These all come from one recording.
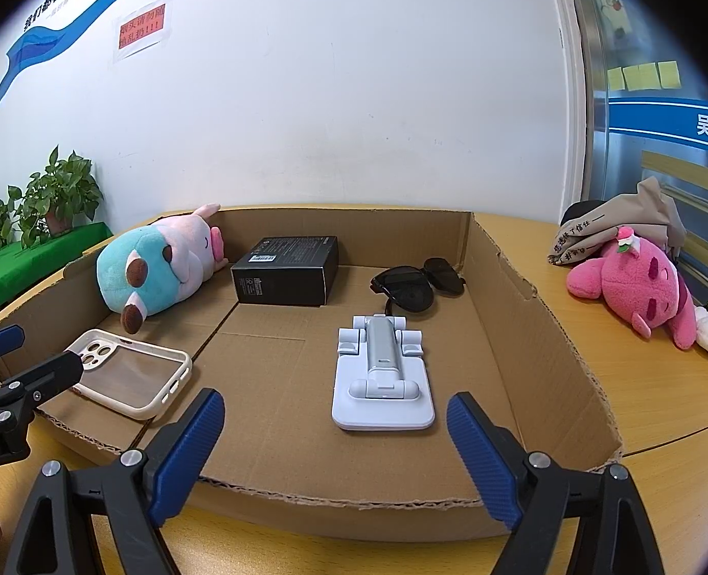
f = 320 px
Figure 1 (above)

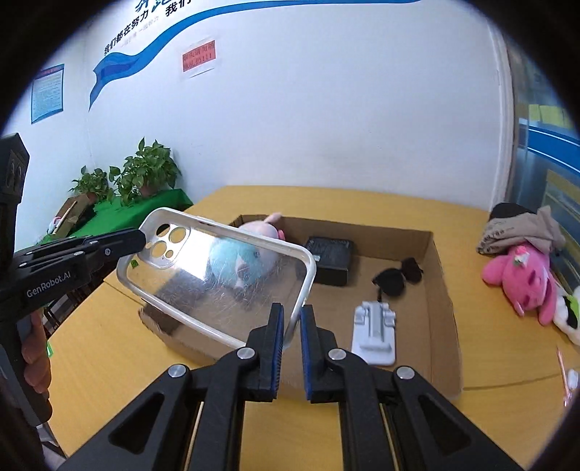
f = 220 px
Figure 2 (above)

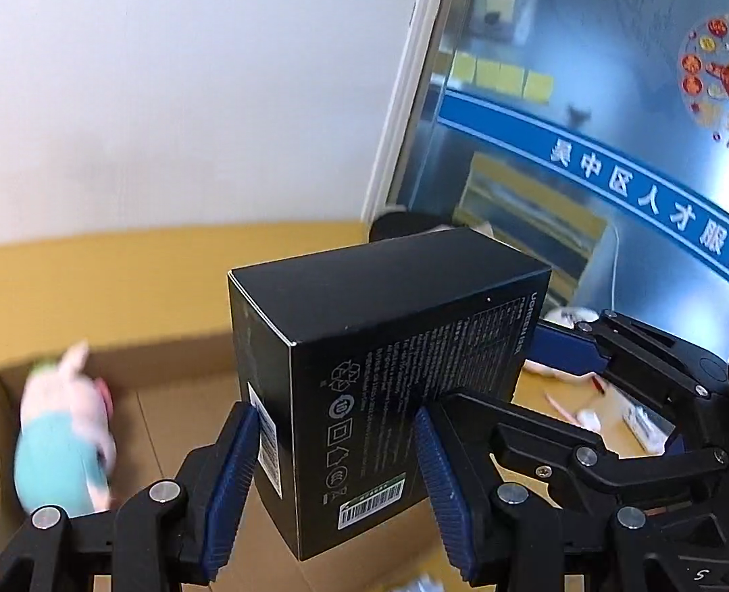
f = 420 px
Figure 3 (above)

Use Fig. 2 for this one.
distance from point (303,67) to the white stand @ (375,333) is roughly 92.5 cm
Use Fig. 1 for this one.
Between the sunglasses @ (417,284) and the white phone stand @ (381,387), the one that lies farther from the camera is the sunglasses.
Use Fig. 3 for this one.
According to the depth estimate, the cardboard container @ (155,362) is 44.2 cm from the camera.
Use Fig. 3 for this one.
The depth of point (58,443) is 26.3 cm.
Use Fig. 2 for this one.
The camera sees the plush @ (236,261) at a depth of 14.8 cm.
